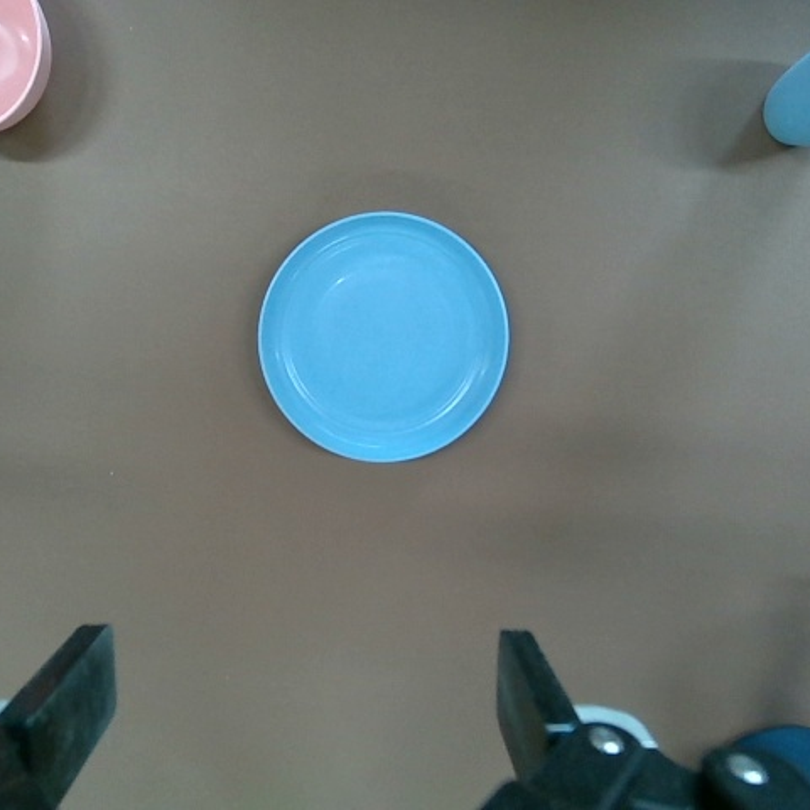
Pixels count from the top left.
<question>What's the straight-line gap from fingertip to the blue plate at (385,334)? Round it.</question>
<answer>39 cm away.</answer>
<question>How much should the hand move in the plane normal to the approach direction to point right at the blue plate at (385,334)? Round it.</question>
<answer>Move 4 cm right and 8 cm up.</answer>
